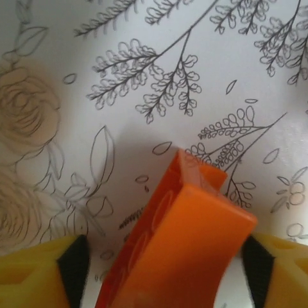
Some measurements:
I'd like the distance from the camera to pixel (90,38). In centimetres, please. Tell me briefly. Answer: The estimated depth of pixel (90,38) from the camera is 7.6 centimetres.
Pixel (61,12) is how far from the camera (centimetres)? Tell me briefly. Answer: The depth of pixel (61,12) is 7.5 centimetres.
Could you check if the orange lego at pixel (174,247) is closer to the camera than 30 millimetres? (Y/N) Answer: N
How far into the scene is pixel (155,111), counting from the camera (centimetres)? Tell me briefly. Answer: The distance from the camera to pixel (155,111) is 8.1 centimetres.
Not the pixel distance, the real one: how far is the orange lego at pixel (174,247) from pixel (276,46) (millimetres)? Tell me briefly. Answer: The orange lego at pixel (174,247) and pixel (276,46) sit about 65 millimetres from each other.
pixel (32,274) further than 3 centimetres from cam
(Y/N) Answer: Y
